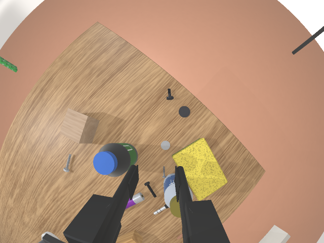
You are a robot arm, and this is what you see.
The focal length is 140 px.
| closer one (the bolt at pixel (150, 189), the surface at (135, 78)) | The bolt at pixel (150, 189) |
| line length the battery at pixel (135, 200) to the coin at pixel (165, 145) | 12.6cm |
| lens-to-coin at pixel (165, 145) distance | 27.3cm |
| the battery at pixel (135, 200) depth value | 24.1cm |
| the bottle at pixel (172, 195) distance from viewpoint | 17.2cm |
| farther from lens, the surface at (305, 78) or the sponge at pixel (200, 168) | The surface at (305, 78) |
